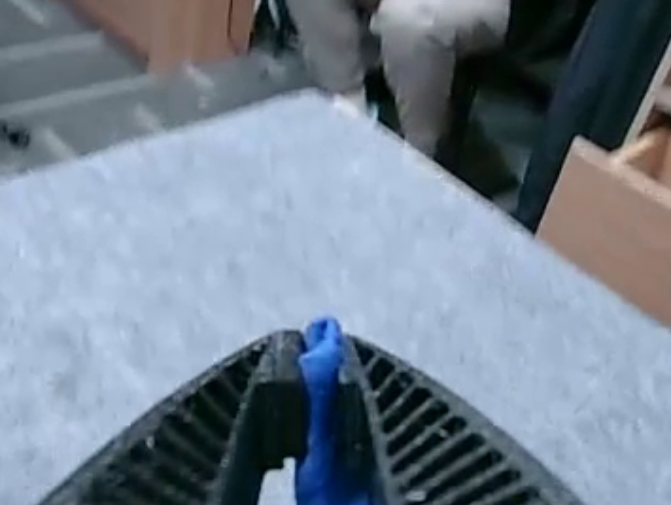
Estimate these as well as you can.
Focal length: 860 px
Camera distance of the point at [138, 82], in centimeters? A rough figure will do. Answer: 217
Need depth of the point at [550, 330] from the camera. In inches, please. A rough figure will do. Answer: 25
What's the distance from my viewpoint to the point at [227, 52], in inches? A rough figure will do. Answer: 92
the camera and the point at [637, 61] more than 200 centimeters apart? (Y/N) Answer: N
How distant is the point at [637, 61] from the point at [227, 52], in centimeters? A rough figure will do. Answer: 134
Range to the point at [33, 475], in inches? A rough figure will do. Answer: 19
